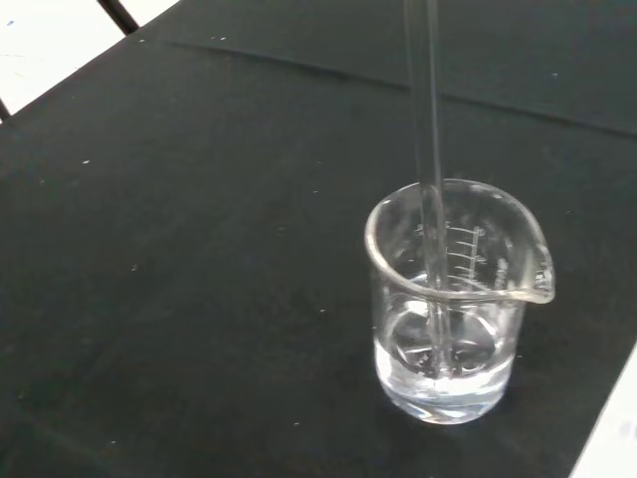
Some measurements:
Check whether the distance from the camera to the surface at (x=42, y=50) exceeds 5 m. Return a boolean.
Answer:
False
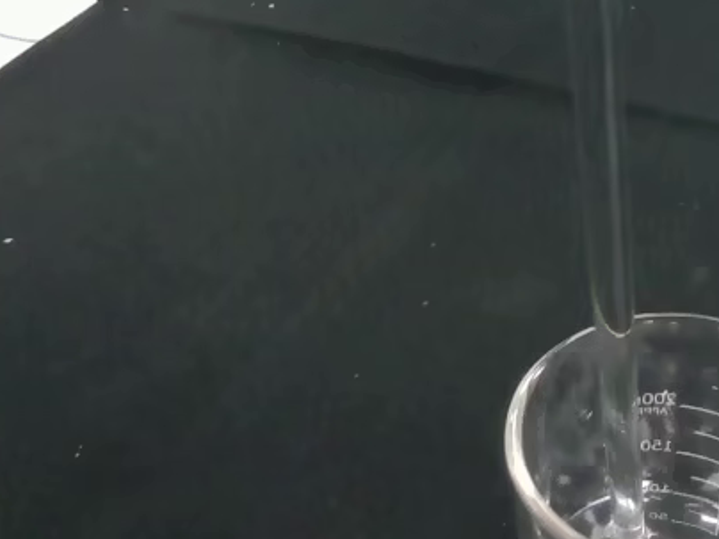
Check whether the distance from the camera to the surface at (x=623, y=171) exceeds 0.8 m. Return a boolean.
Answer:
False
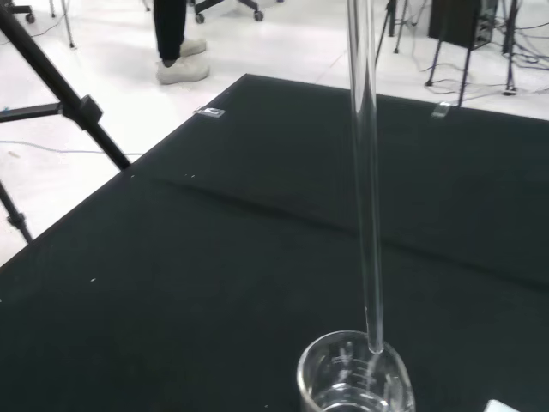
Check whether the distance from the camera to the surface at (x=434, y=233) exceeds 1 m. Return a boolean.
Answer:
False
